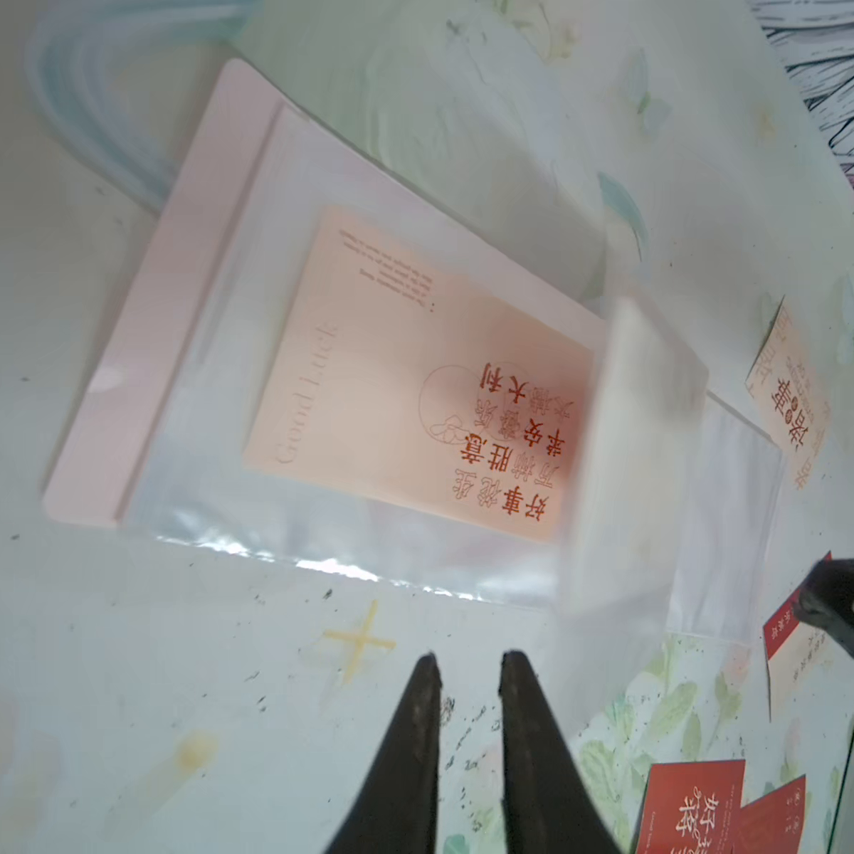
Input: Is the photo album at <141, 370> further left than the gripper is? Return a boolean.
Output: True
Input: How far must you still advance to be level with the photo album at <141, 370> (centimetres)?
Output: About 7.6 cm
